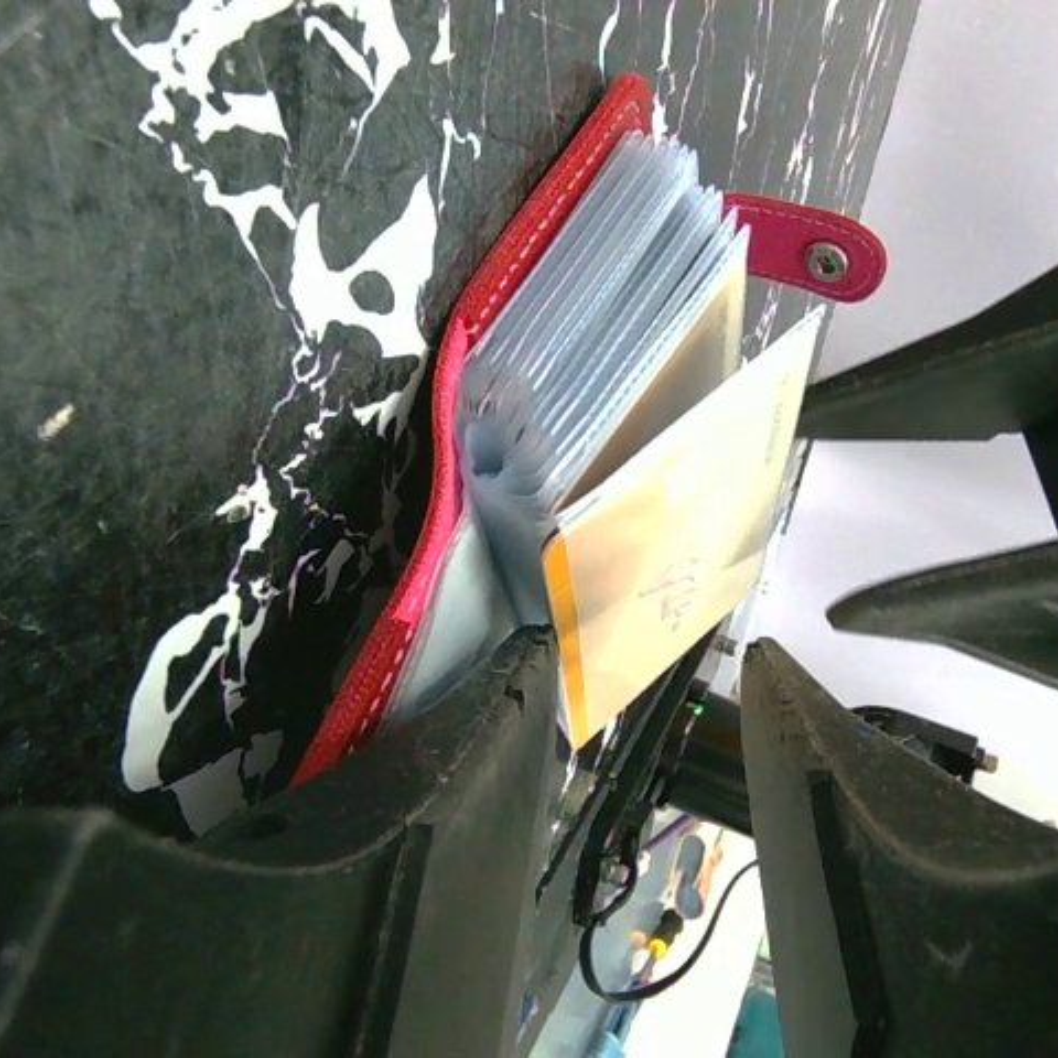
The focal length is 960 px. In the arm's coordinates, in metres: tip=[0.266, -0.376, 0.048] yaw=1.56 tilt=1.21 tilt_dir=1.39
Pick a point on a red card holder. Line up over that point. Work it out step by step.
Red card holder: at (816, 252)
Spot straight below the gripper: (600, 635)
Offset right in the image ≈ 0.083 m
Offset up in the image ≈ 0.011 m
Image right, in the arm's axes = (cos(yaw), sin(yaw)) = (cos(1.56), sin(1.56)) = (0.011, 1.000)
Image up, in the arm's axes = (-sin(yaw), cos(yaw)) = (-1.000, 0.011)
Move = offset right × image right + offset up × image up = 0.083 × (0.011, 1.000) + 0.011 × (-1.000, 0.011) = (-0.010, 0.083) m
Target = tip + move = (0.266, -0.376) + (-0.010, 0.083) = (0.256, -0.293) m
Length of the move = √((-0.010)² + 0.083²) = 0.084 m
Already lined up (within 0.02 m)? 0.084 ≥ 0.02, so no
